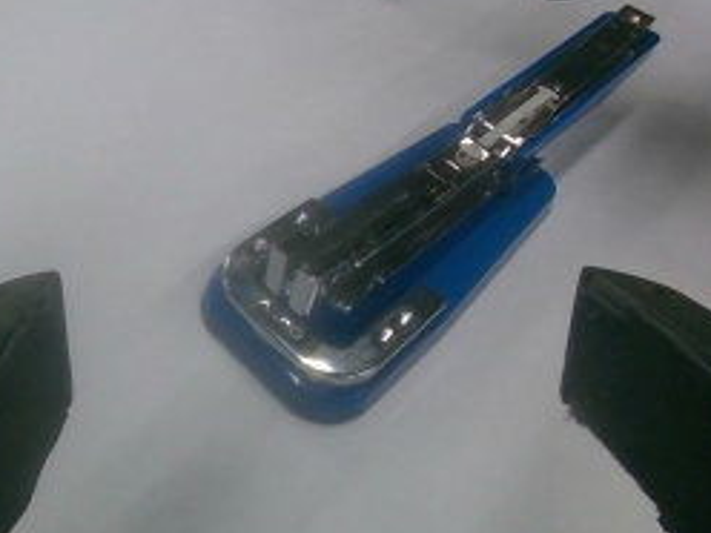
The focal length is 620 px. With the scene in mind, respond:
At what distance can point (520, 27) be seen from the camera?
0.331 m

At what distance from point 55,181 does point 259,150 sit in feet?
0.242

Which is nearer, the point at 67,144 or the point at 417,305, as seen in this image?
the point at 417,305

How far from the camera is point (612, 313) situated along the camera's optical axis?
0.089m

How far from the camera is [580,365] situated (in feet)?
0.314

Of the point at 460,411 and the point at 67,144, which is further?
the point at 67,144

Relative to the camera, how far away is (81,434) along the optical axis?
148 mm

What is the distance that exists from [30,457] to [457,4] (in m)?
0.317

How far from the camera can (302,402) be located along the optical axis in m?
0.163

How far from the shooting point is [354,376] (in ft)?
0.535

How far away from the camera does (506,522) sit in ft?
0.538

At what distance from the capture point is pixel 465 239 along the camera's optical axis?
206mm

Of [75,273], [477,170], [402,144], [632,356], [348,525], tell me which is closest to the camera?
[632,356]

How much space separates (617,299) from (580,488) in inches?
4.15

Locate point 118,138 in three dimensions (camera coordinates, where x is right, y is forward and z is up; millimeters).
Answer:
(-86, 216, 47)

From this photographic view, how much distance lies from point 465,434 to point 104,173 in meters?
0.142

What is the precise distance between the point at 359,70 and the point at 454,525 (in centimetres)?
19.2

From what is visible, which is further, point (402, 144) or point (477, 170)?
point (402, 144)

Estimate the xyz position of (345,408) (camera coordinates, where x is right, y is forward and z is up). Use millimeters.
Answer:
(-3, 166, -37)

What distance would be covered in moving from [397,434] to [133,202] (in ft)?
0.365

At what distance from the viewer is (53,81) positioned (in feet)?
0.741

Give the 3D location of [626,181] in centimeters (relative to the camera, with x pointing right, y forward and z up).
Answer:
(10.6, 26.7, 3.4)

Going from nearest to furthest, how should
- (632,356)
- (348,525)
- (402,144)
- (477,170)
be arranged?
(632,356), (348,525), (477,170), (402,144)
